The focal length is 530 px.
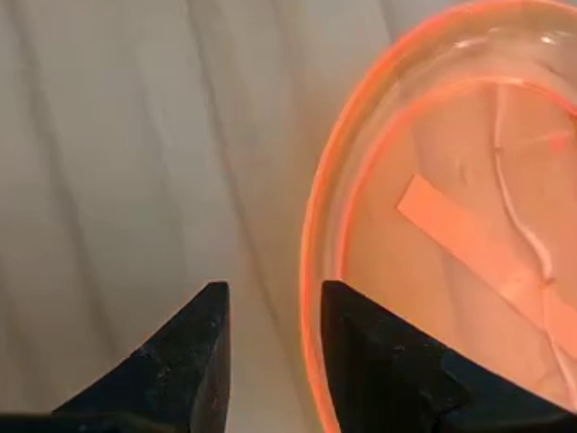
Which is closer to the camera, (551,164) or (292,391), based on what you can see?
(292,391)

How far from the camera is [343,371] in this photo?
91 millimetres

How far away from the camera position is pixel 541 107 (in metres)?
0.177

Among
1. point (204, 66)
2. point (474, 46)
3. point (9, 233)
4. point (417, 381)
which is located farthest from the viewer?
point (474, 46)

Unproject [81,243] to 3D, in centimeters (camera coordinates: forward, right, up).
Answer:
(11.4, -4.6, -0.6)

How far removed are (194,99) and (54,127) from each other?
0.034 m

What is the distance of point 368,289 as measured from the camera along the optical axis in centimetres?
14.6

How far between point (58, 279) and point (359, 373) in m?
0.067

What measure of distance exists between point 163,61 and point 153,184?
0.030m

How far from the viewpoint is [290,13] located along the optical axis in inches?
5.62

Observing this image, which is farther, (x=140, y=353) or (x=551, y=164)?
(x=551, y=164)

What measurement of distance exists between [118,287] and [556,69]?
153mm

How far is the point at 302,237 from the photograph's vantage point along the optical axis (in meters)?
0.139

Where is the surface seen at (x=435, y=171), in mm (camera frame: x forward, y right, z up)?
(159, 42, 13)

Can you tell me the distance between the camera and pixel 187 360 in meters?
0.070

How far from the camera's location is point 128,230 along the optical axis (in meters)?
0.119

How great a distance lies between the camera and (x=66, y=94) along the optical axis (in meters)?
0.114

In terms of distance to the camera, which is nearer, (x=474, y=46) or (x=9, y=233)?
(x=9, y=233)

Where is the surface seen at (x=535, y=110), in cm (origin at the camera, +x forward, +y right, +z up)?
(17.6, 7.7, 3.3)

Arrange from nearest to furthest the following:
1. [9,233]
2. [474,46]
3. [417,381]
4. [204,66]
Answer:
[417,381] → [9,233] → [204,66] → [474,46]

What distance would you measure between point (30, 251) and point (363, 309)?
7.0cm

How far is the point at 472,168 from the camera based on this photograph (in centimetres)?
16.5
